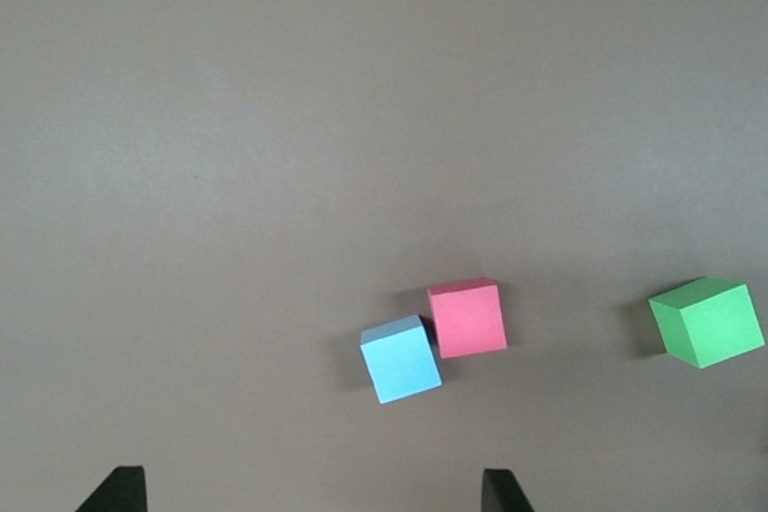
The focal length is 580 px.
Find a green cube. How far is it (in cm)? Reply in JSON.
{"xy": [708, 323], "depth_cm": 51.3}
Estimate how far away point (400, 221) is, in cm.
57.0
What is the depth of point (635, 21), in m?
0.538
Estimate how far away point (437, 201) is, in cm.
56.7
